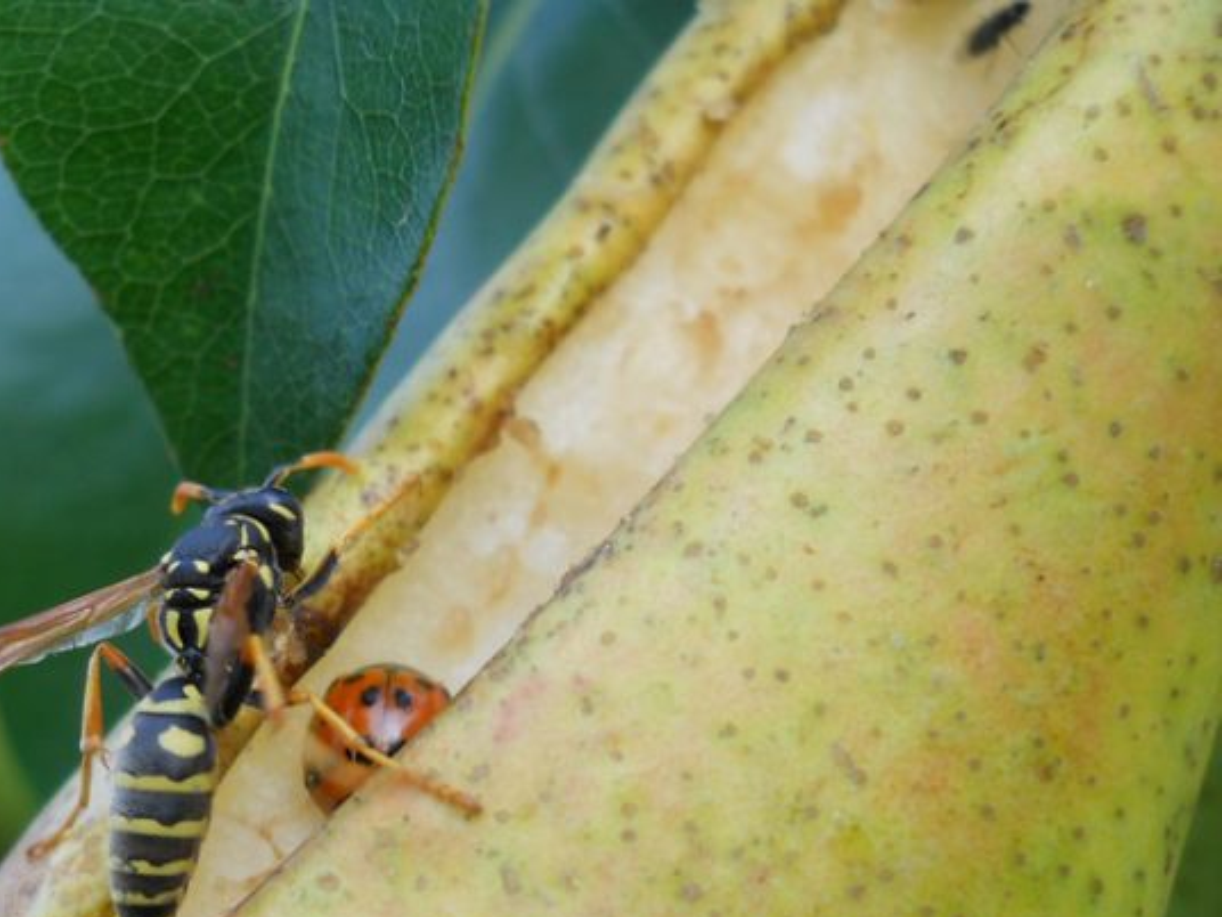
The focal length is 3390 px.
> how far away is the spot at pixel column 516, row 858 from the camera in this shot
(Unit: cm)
10.8 centimetres
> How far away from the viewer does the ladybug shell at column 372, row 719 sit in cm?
11.6 centimetres
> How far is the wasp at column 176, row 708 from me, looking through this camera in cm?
12.2 centimetres
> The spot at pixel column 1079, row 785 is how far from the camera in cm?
11.0 centimetres
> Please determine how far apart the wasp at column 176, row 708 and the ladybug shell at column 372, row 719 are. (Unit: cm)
0.9 centimetres
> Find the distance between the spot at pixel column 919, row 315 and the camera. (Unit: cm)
11.2 centimetres
